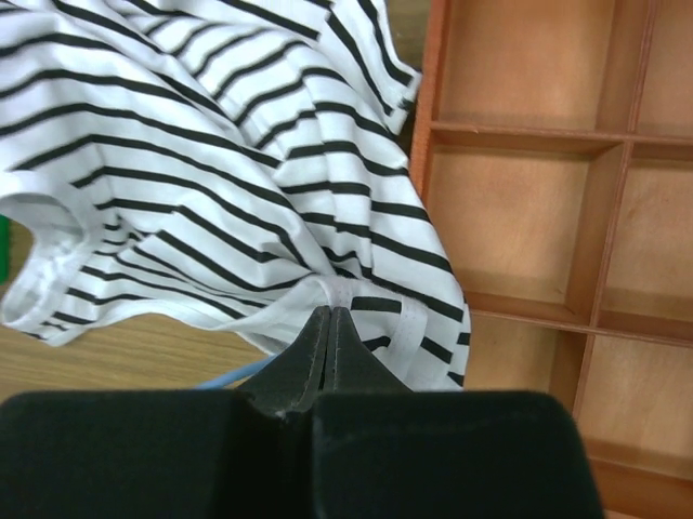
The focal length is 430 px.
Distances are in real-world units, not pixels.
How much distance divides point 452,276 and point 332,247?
60 millimetres

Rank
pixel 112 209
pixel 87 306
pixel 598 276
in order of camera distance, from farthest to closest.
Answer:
pixel 87 306
pixel 112 209
pixel 598 276

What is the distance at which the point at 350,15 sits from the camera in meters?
0.21

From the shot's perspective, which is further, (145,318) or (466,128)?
(145,318)

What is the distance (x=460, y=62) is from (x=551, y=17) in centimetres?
4.9

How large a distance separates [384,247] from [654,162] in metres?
0.15

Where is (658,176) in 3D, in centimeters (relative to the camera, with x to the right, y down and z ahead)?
(15.7, -4.3, 21.3)

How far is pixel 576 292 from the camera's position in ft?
0.69

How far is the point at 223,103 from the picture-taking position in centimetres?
23.0

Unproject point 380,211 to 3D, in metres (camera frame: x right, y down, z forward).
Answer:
(0.014, -0.023, 0.195)

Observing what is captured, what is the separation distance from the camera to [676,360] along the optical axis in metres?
0.22

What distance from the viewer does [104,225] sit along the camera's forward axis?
25.9cm

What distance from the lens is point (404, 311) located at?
184mm

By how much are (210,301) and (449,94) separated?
18.9cm

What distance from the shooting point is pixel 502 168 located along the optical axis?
0.754ft

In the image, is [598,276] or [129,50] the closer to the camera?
[598,276]

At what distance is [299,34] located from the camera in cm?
21.6
